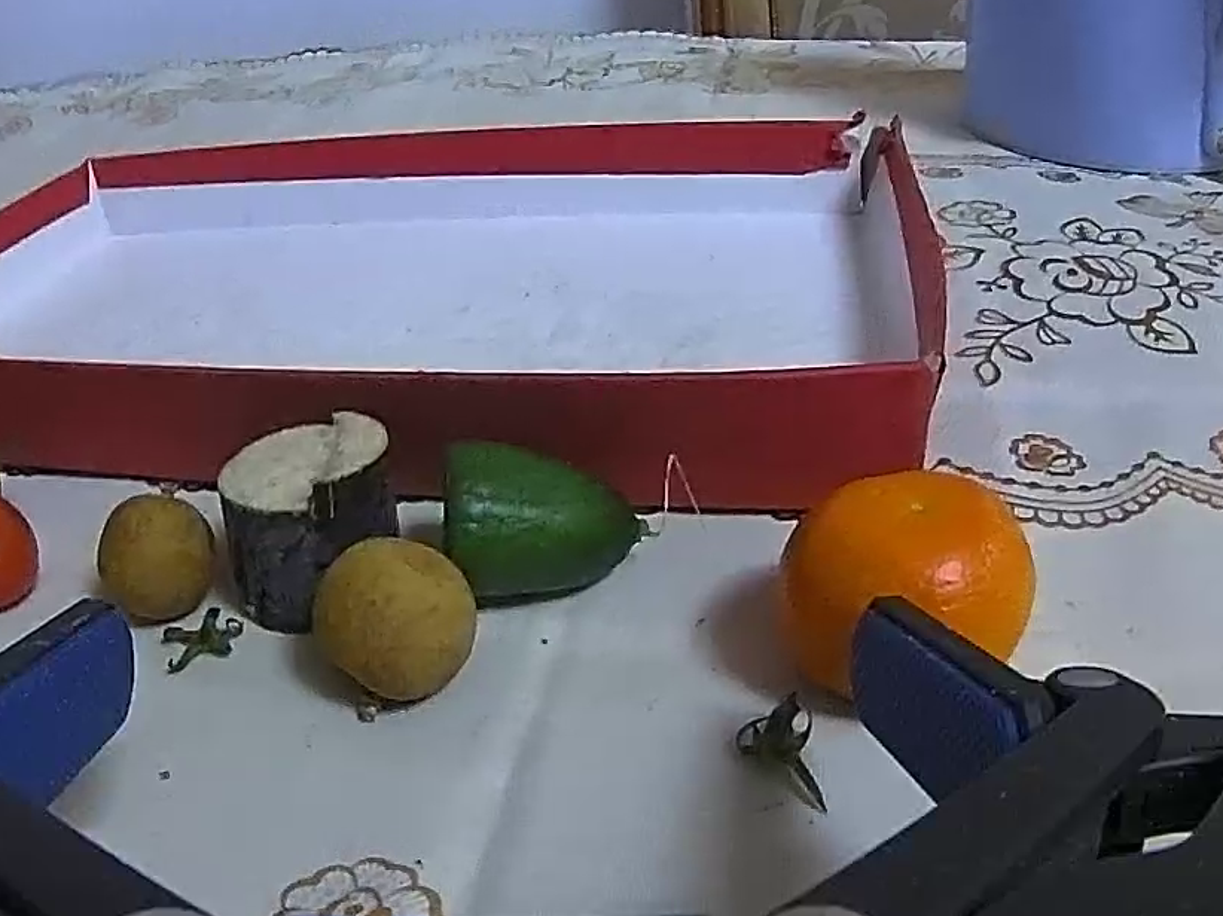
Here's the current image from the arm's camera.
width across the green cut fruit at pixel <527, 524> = 3 cm
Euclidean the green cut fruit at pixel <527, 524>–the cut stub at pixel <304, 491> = 4 cm
